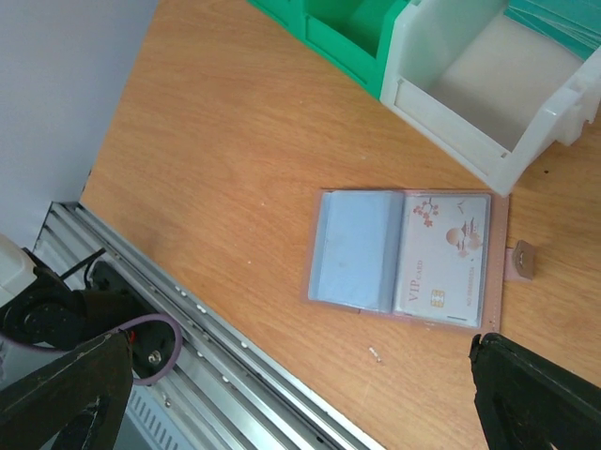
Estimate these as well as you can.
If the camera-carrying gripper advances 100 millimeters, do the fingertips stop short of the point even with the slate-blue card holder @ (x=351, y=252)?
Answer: Yes.
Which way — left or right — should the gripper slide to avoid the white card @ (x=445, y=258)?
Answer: Left.
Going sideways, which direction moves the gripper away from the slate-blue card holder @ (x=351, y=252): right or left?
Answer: Left.
